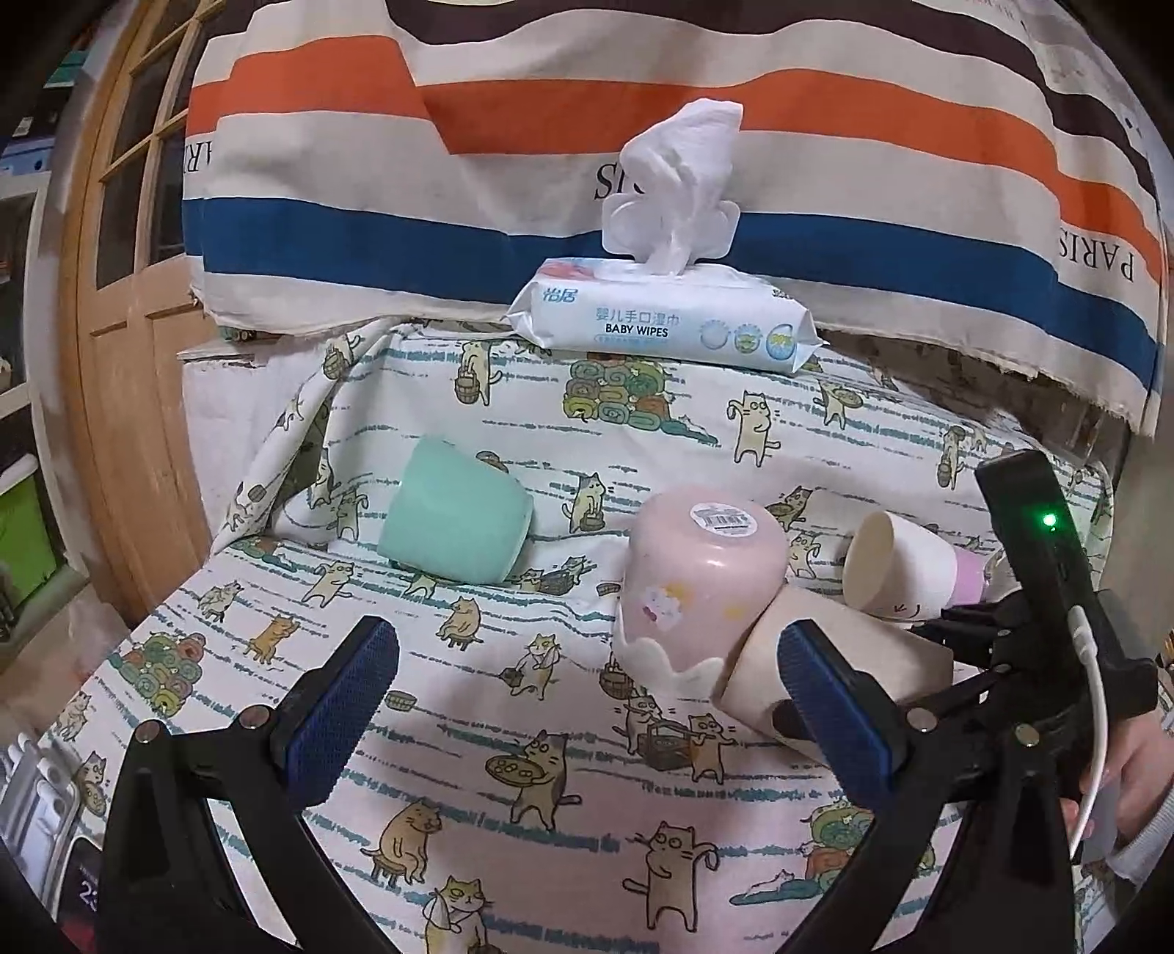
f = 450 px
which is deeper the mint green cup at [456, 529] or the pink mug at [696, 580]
The mint green cup

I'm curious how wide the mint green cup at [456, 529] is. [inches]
3.5 inches

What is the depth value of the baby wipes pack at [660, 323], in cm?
27.3 centimetres

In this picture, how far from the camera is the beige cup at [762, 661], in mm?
180 millimetres

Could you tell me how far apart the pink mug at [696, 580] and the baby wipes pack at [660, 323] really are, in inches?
6.6 inches

